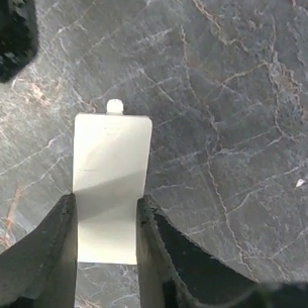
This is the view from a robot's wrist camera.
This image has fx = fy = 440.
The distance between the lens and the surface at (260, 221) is nineteen centimetres.
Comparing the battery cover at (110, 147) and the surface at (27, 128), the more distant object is the surface at (27, 128).
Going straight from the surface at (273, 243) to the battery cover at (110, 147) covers nine centimetres.
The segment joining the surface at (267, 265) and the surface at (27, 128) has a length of twelve centimetres.
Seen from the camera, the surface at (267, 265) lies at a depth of nineteen centimetres.
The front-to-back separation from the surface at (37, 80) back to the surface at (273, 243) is four centimetres.
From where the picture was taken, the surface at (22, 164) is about seventeen centimetres away.
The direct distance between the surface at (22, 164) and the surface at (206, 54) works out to eight centimetres.
